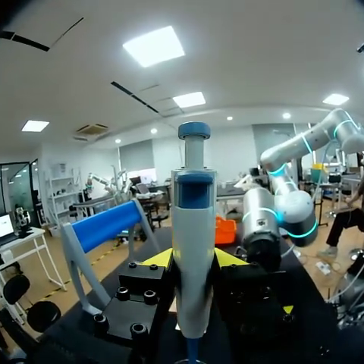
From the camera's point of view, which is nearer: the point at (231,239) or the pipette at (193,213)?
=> the pipette at (193,213)
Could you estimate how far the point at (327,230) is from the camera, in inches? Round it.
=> 66 in
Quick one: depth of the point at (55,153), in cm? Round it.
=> 365 cm
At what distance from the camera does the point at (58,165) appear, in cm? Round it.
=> 365 cm
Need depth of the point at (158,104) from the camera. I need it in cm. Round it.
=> 316 cm
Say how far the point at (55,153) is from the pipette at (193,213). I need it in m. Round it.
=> 5.27 m
